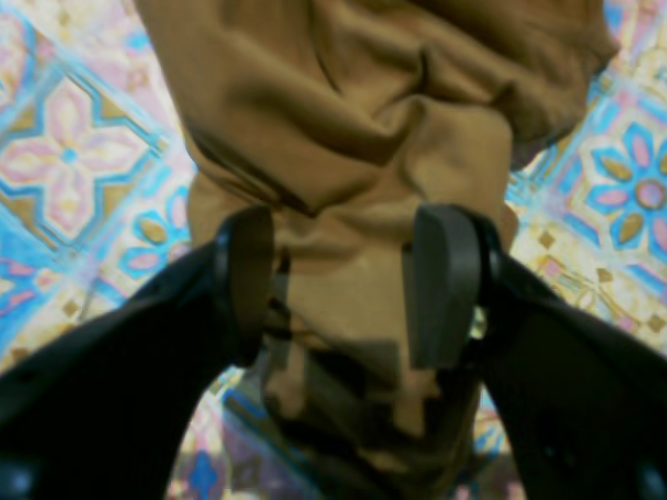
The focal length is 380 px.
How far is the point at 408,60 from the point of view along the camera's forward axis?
16.7cm

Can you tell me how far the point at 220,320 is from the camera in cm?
8.5

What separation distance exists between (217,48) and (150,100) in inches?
3.78

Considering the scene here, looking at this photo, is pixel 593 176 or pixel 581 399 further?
pixel 593 176

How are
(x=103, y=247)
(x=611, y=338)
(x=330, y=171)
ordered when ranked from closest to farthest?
(x=611, y=338) < (x=330, y=171) < (x=103, y=247)

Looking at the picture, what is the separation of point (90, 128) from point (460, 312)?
22.7 centimetres

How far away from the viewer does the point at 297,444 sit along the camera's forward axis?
0.597 ft

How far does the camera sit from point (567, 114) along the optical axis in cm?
18.2

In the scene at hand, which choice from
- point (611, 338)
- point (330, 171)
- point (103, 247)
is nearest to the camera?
point (611, 338)

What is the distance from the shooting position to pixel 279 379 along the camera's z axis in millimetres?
178

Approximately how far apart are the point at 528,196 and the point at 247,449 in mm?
193

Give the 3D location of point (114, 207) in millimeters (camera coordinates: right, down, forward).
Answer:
(-116, -22, 209)

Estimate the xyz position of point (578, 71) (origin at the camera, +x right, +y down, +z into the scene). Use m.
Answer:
(0.124, -0.090, 0.183)

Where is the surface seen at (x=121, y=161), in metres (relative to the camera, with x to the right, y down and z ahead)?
(-0.115, -0.048, 0.213)

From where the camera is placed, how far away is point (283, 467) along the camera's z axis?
0.597 ft

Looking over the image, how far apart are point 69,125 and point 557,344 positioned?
0.843 feet

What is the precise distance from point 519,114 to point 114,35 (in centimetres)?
22.8

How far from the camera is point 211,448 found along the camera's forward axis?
187 mm

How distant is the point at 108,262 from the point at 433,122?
177 millimetres

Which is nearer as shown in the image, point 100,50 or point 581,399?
point 581,399

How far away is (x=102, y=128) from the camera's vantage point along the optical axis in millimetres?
217

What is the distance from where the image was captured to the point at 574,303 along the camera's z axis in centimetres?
18.7

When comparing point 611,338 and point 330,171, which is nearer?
point 611,338
